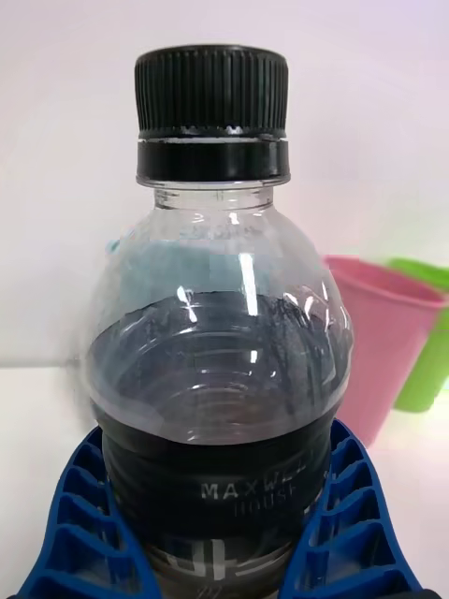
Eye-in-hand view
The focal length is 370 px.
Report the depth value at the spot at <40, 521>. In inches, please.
12.1 in.
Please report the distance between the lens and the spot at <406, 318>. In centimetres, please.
I'd say 40.2 cm.
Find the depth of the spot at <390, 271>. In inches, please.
Around 21.1 in.
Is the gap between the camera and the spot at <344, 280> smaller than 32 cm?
Nope.
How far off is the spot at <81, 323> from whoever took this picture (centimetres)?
Its depth is about 49.5 cm.
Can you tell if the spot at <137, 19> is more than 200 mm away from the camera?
Yep.
